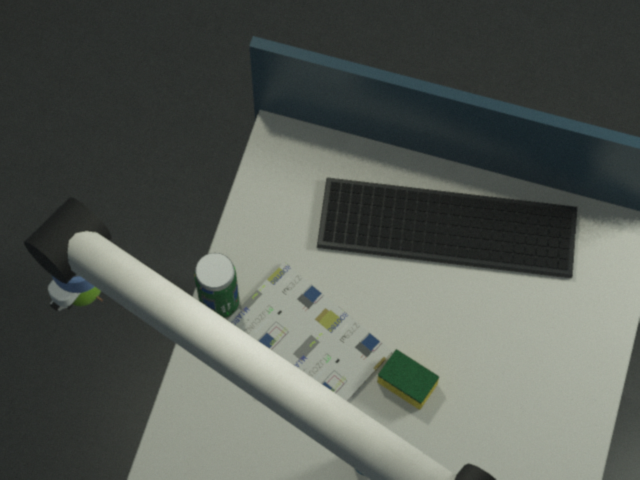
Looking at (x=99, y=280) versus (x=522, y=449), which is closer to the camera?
(x=99, y=280)

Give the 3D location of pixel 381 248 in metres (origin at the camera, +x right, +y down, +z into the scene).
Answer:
(0.104, 0.014, 2.602)

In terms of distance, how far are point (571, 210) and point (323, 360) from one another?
50.2cm

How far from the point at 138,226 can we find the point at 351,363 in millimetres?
1229

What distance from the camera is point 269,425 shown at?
2.49 meters

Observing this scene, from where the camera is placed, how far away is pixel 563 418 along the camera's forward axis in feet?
8.19

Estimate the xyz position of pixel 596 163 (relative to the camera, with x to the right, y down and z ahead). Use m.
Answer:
(0.457, -0.126, 2.540)

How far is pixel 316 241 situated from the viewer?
262.2cm

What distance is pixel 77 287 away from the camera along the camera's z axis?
81.63 inches

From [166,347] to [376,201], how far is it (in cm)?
103.2

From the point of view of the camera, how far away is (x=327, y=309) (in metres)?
2.56

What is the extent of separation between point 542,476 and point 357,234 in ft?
1.67

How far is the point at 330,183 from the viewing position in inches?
104.35

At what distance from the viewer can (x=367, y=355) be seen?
253.0cm

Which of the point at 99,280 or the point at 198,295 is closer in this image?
the point at 99,280

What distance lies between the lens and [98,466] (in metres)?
3.40

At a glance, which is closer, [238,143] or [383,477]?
[383,477]

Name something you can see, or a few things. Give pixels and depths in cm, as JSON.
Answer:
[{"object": "keyboard", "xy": [448, 227], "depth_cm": 261.8}, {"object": "book", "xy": [311, 332], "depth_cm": 254.6}]
